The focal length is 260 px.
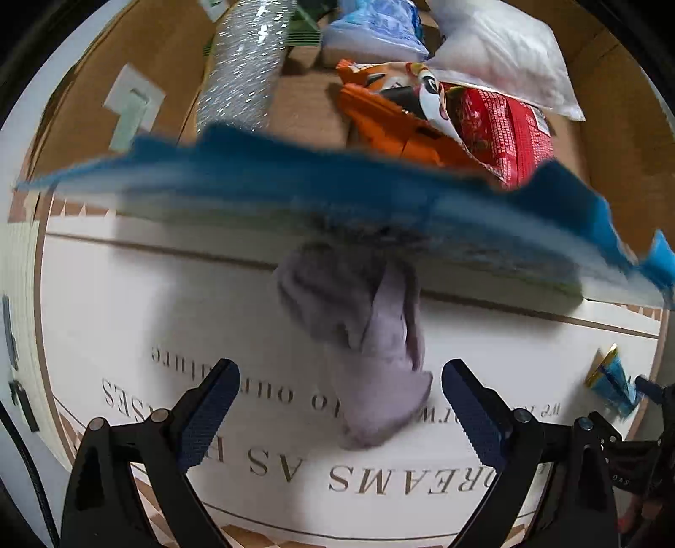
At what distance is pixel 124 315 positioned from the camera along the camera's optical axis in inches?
5.03

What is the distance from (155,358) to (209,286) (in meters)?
0.065

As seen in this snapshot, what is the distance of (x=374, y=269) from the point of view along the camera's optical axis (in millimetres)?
118

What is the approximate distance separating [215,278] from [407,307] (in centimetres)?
9.7

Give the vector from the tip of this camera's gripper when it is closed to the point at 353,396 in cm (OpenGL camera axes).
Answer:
(0.7, -1.9, 1.2)

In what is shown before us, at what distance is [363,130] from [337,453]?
0.175 m

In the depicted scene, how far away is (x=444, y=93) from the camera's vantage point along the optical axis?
4.24 inches

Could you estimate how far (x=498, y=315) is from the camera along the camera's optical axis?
0.120m

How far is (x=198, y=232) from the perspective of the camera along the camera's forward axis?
0.124m

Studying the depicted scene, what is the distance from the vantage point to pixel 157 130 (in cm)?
11.1

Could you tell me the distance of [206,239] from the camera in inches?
4.87

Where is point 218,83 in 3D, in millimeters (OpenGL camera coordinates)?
(-76, 127, -112)

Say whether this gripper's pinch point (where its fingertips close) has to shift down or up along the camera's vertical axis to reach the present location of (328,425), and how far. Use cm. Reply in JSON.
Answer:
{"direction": "down", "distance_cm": 4.0}

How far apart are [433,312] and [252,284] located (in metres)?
0.090

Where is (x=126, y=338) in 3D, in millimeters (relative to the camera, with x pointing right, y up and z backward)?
(-144, -36, -128)

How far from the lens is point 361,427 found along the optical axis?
11.9cm

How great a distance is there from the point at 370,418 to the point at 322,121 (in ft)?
0.508

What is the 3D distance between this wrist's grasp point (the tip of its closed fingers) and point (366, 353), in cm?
1.8

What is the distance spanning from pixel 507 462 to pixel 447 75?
0.181 meters

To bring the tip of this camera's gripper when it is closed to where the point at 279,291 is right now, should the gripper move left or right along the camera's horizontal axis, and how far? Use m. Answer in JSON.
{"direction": "left", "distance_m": 0.028}

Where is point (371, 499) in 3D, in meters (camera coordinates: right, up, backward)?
(0.021, -0.140, -0.125)

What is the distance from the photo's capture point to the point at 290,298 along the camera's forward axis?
0.120 metres
